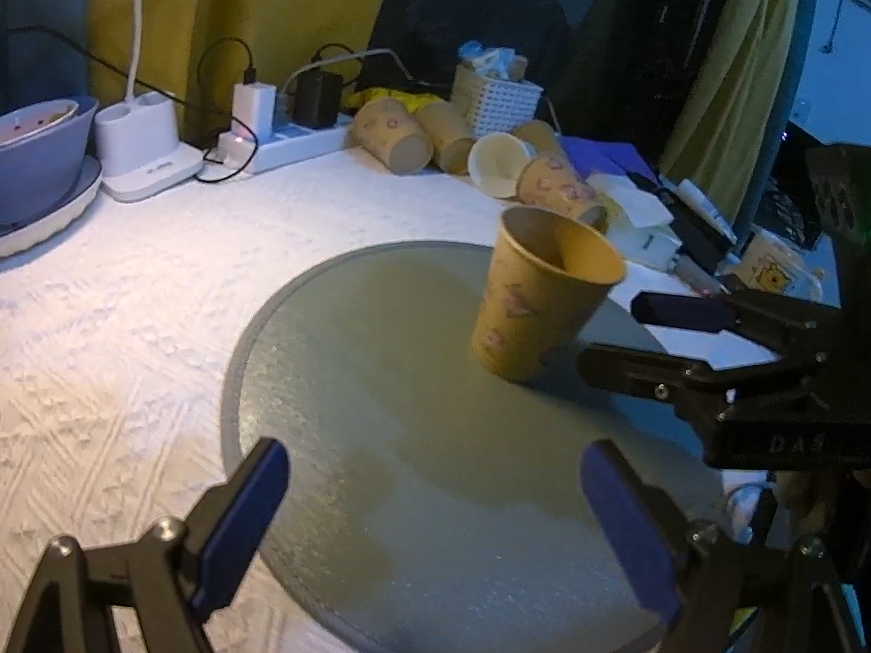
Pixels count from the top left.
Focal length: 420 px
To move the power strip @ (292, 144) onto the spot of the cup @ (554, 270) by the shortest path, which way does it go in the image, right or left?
right
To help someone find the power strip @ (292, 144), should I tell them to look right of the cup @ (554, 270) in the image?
no
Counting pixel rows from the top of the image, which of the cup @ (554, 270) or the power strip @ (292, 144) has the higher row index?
the cup
